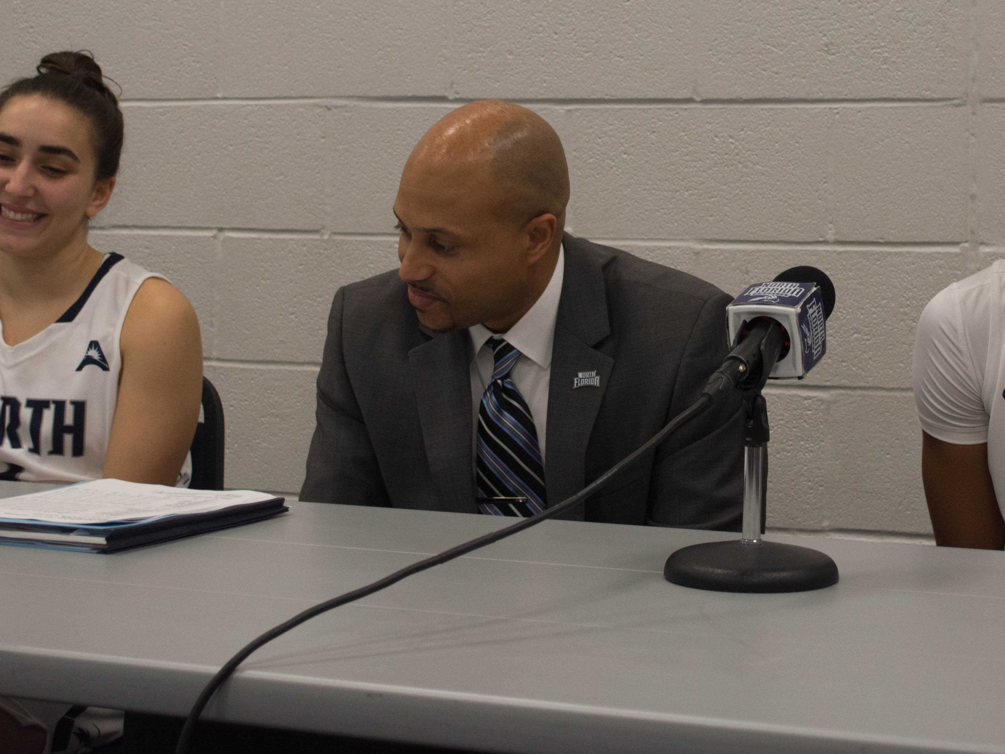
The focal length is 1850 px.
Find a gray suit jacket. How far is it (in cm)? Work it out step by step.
Position in the image: (586, 424)
Endpoints: (318, 405), (739, 401)
Size in pixels = √((739 − 318)² + (405 − 401)²) = 421 px
Physical size ≈ 50.3 cm
Depth = focal length × physical size / size in pixels = 1850 × 50.3 / 421 = 221.0 cm
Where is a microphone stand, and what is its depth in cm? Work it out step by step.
Position in the image: (752, 545)
Endpoints: (749, 591), (761, 381)
Size in pixels = √((761 − 749)² + (591 − 381)²) = 210 px
Physical size ≈ 18.0 cm
Depth = focal length × physical size / size in pixels = 1850 × 18.0 / 210 = 158.6 cm
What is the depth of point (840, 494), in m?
2.770
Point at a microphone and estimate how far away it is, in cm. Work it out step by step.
Position in the image: (776, 329)
Endpoints: (716, 393), (825, 275)
Size in pixels = √((825 − 716)² + (393 − 275)²) = 161 px
Physical size ≈ 13.3 cm
Depth = focal length × physical size / size in pixels = 1850 × 13.3 / 161 = 152.8 cm
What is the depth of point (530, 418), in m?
2.195
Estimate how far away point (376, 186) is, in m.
2.913
